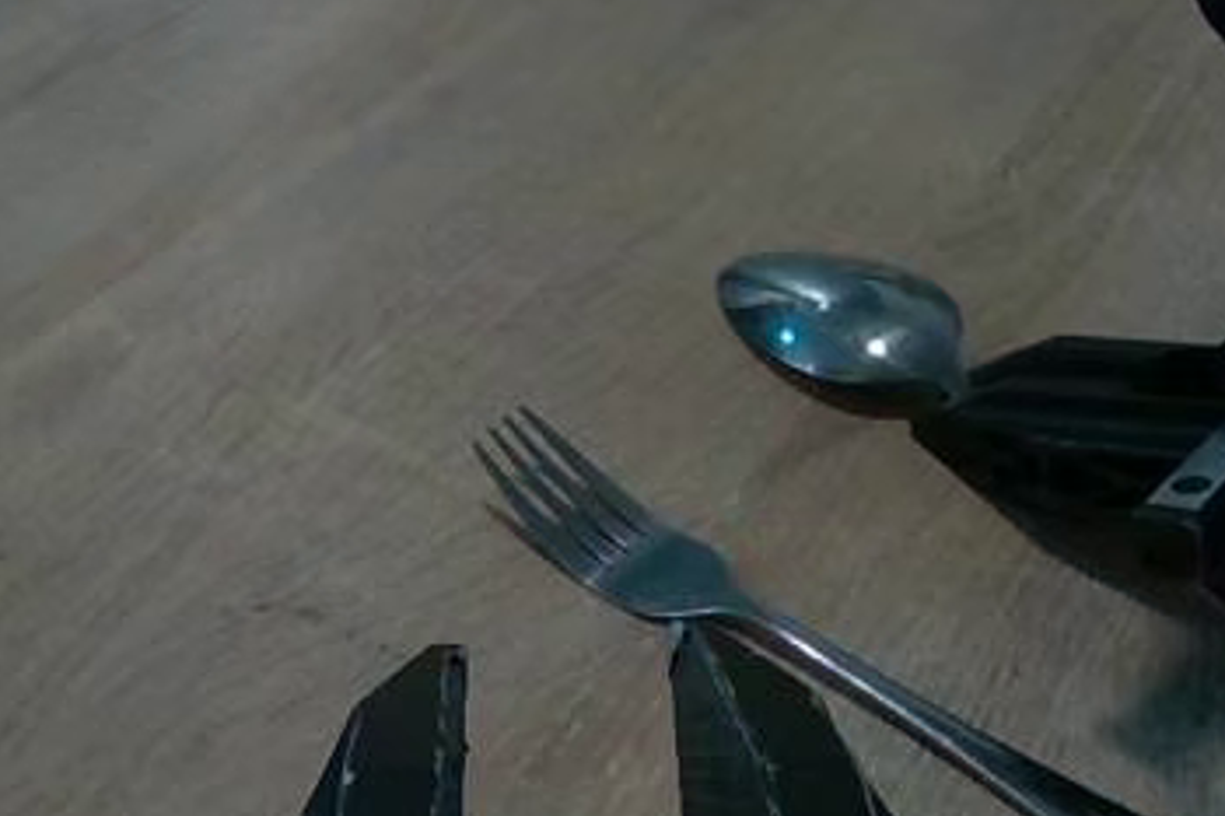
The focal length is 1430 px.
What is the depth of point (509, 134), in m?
0.406
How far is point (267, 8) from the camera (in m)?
0.467
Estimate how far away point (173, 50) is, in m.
0.446
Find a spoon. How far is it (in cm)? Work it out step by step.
Location: (855, 330)
Edge pixels: (728, 322), (961, 347)
Size in the image = √((961 − 728)² + (347 − 322)²) = 234 px
Actual size ≈ 5.3 cm
Distance = focal length × actual size ÷ size in the image = 1430 × 5.3 ÷ 234 = 32.4 cm
